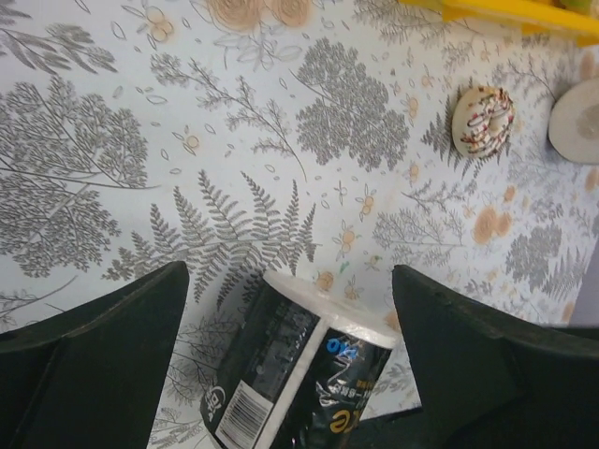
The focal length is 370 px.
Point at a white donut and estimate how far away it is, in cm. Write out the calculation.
Position in the image: (485, 111)
Endpoints: (473, 157), (491, 87)
Apparent size = √((491 - 473)² + (157 - 87)²) = 72 px
True size ≈ 6.4 cm
Distance = focal length · true size / apparent size = 370 · 6.4 / 72 = 32.9 cm
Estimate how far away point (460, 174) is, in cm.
38.5
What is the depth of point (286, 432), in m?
0.205
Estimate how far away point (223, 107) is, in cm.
23.6
